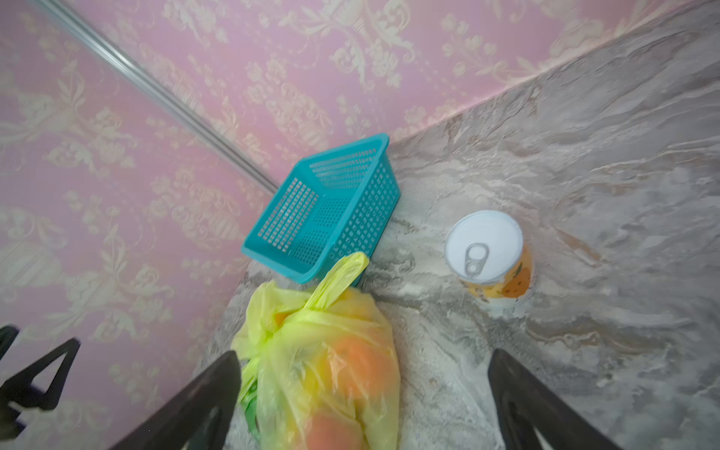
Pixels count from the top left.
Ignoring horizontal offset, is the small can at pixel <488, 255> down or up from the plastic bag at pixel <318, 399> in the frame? up
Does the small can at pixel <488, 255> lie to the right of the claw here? yes
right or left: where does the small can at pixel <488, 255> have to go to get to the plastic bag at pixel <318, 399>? left
